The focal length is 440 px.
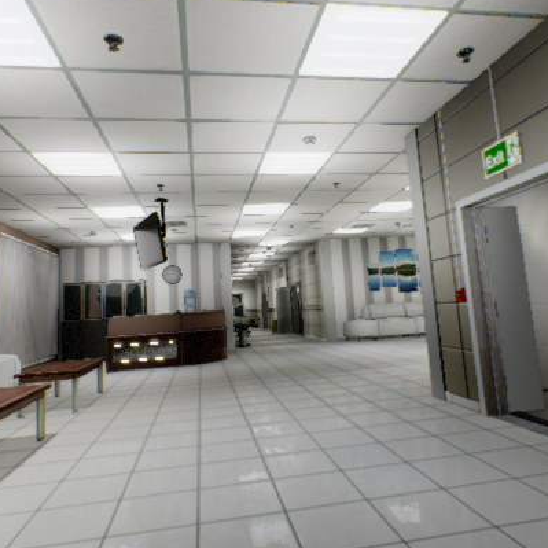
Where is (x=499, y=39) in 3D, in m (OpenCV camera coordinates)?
(1.90, -1.99, 3.55)

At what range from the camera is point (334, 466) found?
3.33 meters

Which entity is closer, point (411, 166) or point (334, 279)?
point (411, 166)

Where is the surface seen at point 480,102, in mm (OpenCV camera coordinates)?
(2009, -1684, 4151)

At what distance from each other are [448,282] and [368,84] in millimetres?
2327

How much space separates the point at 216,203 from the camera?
8.69 metres

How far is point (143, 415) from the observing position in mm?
5401

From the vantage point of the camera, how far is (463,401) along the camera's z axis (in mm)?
4791

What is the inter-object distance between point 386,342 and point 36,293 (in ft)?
30.6

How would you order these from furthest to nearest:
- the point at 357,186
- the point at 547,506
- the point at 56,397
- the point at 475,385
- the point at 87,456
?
the point at 357,186 > the point at 56,397 > the point at 475,385 > the point at 87,456 > the point at 547,506

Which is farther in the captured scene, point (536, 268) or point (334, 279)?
point (334, 279)

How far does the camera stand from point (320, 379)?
713 centimetres

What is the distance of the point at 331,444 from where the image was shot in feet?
12.6

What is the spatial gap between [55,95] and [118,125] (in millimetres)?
818

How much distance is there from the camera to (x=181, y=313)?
1009 cm

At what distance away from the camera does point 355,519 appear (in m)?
2.51

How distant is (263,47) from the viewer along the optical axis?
137 inches

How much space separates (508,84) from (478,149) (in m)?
0.65

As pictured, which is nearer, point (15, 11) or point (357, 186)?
point (15, 11)

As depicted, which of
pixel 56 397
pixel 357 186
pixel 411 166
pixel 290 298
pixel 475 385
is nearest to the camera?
pixel 475 385

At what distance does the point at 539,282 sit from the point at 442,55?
328 cm

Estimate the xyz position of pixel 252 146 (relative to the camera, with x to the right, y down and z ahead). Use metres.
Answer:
(-0.29, -1.70, 5.67)

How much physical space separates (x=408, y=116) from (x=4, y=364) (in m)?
7.14
